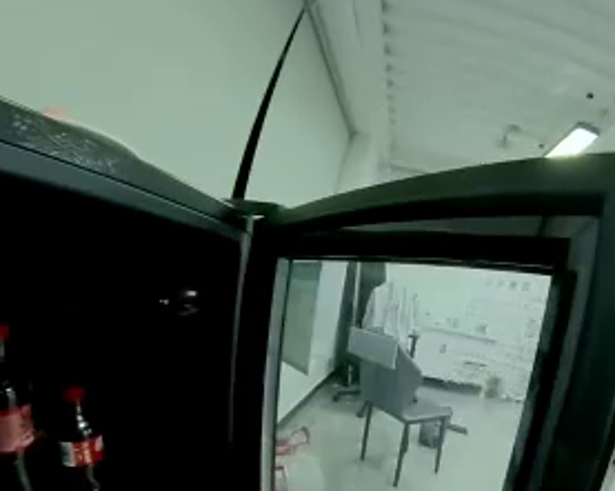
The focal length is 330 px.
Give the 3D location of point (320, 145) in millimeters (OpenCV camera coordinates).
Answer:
(85, -793, 2861)

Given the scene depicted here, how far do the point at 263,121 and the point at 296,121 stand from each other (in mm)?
473

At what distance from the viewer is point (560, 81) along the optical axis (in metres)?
2.16

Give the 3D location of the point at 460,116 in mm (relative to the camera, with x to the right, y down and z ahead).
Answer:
(1420, -1382, 3277)

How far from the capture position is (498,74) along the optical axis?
2.45 meters

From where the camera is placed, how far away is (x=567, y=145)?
2.28 m

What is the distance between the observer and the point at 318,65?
2.44 meters

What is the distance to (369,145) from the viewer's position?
11.874 ft

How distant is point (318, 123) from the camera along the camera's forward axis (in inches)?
107.51

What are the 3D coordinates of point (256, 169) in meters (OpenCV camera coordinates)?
(-0.275, -0.404, 1.968)

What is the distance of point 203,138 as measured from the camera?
1.50 meters

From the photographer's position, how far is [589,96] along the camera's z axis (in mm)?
2122

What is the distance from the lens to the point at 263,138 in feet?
6.46
